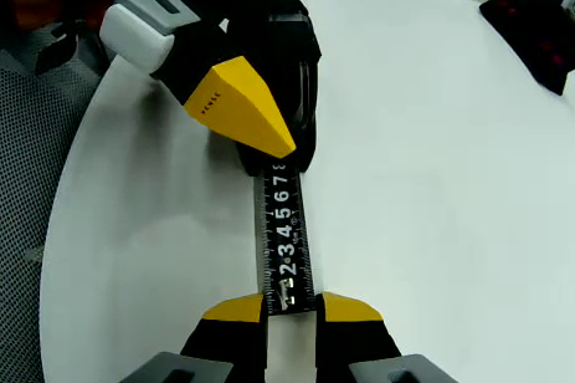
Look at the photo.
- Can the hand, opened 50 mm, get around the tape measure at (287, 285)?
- yes
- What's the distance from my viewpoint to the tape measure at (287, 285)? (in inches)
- Depth: 4.4 in.
